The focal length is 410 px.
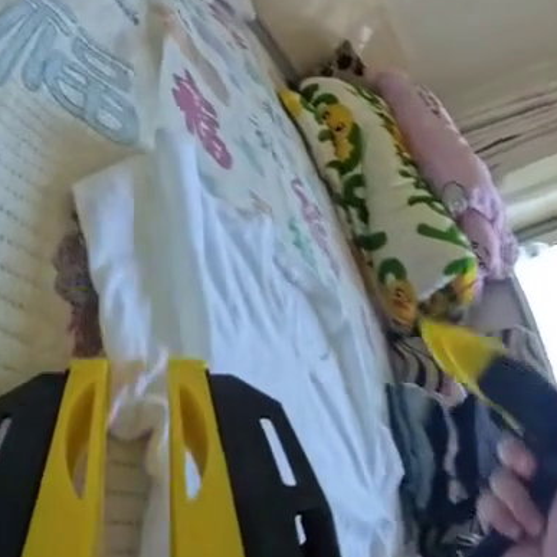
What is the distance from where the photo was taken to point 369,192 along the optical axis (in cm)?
127.2

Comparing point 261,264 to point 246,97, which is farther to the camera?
point 246,97

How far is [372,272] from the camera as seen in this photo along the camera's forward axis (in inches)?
49.87

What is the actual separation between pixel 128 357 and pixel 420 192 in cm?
123.2

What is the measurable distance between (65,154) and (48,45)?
0.110 metres

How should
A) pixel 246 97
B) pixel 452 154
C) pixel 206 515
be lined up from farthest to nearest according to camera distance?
pixel 452 154 → pixel 246 97 → pixel 206 515

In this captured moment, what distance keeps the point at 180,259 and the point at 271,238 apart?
204 millimetres

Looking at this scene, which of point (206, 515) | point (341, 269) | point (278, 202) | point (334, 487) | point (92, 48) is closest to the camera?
point (206, 515)

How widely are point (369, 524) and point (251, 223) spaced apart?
394 mm

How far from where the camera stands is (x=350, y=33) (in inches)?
69.80

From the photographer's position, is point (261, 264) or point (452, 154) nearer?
point (261, 264)

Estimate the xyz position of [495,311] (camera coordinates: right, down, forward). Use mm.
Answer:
(815, 90, 1452)

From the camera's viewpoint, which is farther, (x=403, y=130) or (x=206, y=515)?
(x=403, y=130)

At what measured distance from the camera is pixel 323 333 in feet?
1.727

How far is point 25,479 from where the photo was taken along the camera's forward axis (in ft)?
0.202

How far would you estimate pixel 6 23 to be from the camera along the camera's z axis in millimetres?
203

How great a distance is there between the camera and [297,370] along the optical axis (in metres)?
0.392

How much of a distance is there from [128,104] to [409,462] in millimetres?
859

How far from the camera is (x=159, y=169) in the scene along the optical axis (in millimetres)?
237

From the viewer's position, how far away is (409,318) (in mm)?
1326

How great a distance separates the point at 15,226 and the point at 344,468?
41.6 centimetres

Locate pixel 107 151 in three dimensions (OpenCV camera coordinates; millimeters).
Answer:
(-106, -87, 245)

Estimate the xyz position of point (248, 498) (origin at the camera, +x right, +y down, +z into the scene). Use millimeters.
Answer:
(-4, 43, 73)
